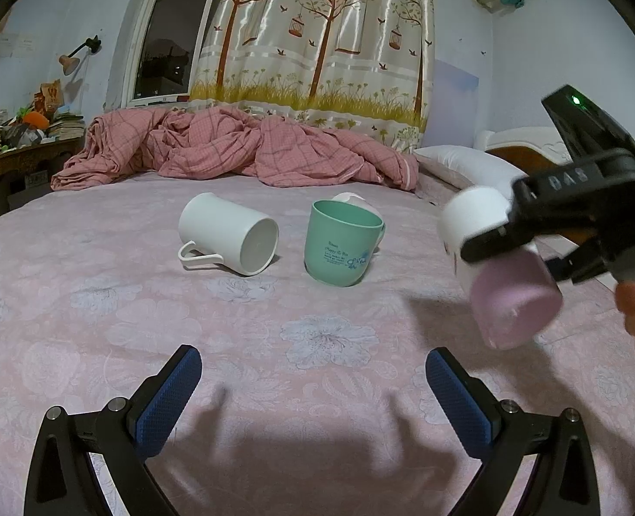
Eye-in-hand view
**Based on this photo, what's the distance between the white cup seen at (x=231, y=237) and the pink quilt seen at (x=227, y=150) in mm? Just the number.**
718

**Length of the straight line joining the spot at (x=337, y=90) and the green cup seen at (x=341, y=241) in mm? Just the number.**
1120

**From this vantage point, how far off is the green cup seen at (x=341, y=241) in mm? Just the number.**
296

**how far apart the spot at (x=140, y=107) and the spot at (x=173, y=170)
(Unit: mm) Just the number.**
786

